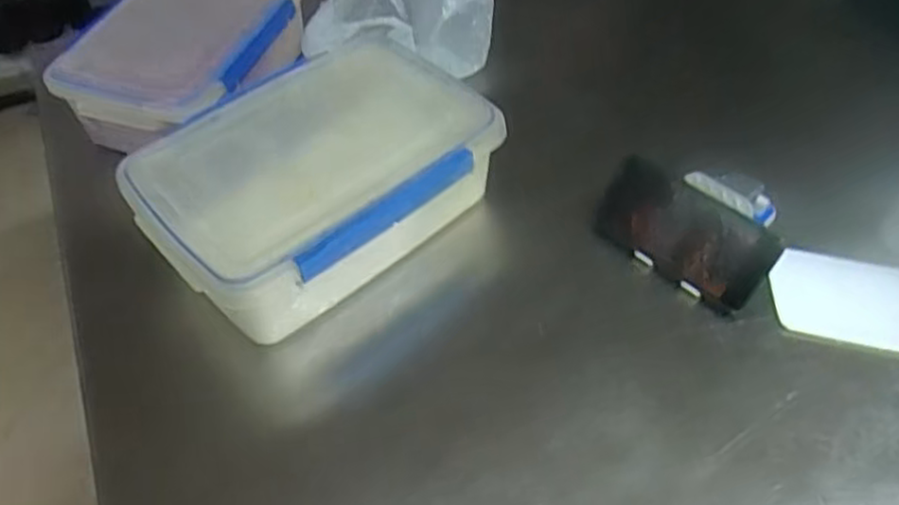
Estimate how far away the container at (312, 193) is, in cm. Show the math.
Edge pixels: (181, 278), (469, 86)
Real size ≈ 32.5 cm
Size in the image = √((469 - 181)² + (278 - 86)²) = 346 px
Focal length ≈ 710 px
Depth = focal length · real size / size in the image = 710 · 32.5 / 346 = 66.7 cm
